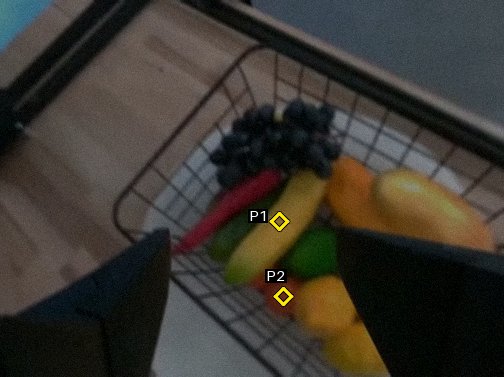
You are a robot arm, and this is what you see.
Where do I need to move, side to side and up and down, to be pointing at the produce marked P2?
47 mm to the right, then 162 mm down.
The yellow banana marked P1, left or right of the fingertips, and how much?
42 mm to the right.
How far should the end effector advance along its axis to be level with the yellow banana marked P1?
About 198 mm.
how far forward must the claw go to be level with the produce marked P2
About 177 mm.
